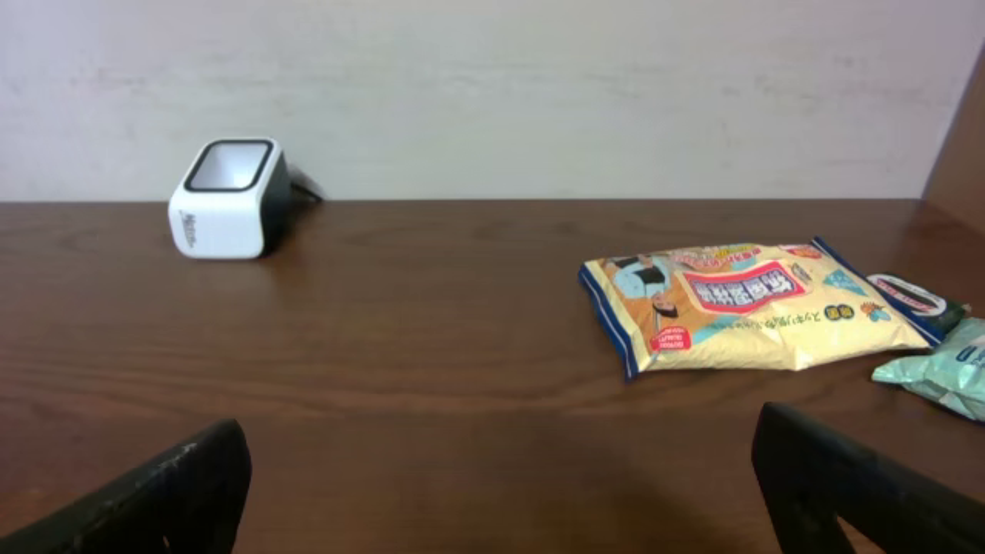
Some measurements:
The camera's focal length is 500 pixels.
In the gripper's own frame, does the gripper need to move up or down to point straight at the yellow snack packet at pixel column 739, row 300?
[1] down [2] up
1
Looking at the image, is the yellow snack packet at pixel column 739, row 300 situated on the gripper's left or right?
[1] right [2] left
1
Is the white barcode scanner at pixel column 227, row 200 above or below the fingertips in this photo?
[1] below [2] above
2
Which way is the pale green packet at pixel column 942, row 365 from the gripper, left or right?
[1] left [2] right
2
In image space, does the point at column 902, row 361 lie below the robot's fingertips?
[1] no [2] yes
1
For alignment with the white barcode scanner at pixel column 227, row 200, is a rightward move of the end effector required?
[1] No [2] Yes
1
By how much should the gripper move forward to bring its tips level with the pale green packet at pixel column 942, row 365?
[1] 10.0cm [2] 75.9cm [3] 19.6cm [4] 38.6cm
3
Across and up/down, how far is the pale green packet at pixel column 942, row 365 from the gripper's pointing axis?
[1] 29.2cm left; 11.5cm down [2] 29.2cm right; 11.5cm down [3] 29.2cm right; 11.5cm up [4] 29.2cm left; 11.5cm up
2
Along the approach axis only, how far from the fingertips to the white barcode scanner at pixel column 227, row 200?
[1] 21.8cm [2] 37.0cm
2
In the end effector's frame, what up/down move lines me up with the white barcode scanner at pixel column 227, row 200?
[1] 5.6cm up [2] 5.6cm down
2
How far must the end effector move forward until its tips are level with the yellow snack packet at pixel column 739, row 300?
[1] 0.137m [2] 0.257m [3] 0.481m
2
